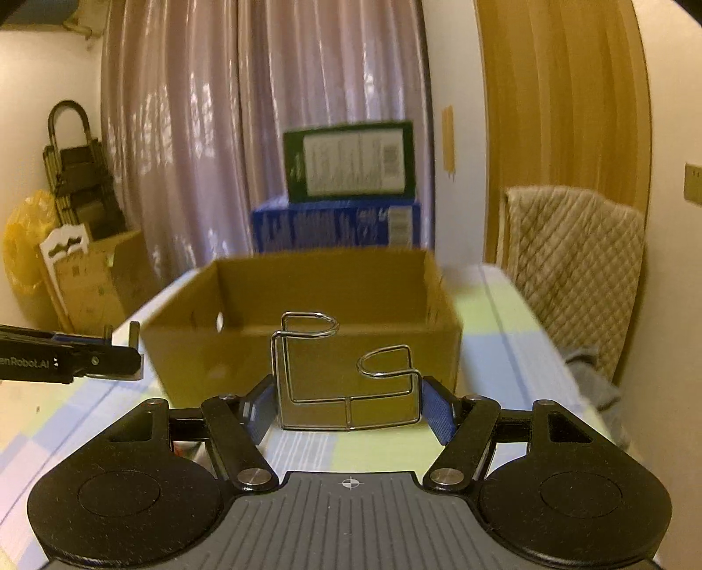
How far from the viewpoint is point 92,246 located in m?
1.16

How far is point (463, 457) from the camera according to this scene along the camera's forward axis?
0.207 feet

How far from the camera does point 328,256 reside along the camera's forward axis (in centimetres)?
47.0

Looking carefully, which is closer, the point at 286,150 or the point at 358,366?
the point at 358,366

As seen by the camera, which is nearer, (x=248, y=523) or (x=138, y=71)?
(x=248, y=523)

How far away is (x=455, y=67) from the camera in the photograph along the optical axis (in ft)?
2.39

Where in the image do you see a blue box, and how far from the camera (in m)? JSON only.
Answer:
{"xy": [338, 228], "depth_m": 0.513}

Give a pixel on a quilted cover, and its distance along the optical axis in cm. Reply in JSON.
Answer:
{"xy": [571, 254], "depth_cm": 61.0}

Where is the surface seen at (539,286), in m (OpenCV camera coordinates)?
(0.417, -0.037, 0.636)

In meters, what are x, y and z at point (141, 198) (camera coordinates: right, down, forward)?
(-1.221, -0.610, 1.566)

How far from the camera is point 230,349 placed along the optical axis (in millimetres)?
298

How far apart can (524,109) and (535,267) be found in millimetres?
351

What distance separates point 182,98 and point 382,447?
1783mm

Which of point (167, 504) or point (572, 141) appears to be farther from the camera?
point (572, 141)

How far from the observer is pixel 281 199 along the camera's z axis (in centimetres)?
58.2

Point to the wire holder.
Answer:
(347,399)

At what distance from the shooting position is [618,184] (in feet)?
1.87

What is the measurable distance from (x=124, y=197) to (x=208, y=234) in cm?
66.6

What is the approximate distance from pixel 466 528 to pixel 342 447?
0.30 metres

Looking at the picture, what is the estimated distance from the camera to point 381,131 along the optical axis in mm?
432

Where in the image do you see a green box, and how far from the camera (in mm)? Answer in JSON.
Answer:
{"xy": [351, 162], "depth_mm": 463}
